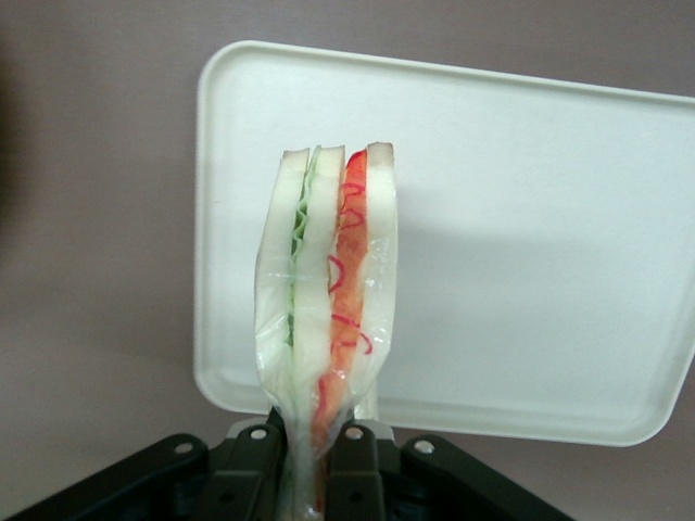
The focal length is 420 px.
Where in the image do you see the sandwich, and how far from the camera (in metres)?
(326, 315), 0.128 metres

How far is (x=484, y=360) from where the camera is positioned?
332mm

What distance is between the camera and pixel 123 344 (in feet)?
1.072

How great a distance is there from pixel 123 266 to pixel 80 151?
84 millimetres

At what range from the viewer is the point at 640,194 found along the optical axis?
29.5cm

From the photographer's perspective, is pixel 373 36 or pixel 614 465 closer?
pixel 373 36

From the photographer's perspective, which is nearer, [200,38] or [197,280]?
[200,38]

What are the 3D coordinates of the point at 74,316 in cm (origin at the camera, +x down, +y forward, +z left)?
(3.8, 32.0, 21.1)

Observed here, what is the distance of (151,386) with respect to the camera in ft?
1.107

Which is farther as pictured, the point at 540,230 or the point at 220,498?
the point at 540,230

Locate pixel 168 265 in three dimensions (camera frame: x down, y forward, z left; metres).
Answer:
(-0.001, 0.309, 0.134)

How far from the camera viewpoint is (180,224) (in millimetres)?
300

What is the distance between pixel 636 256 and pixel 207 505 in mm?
333

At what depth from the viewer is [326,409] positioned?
12.2 centimetres

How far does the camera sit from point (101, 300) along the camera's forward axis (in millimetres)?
316

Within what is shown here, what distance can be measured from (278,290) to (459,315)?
219 mm

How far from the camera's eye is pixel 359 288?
13.1 centimetres
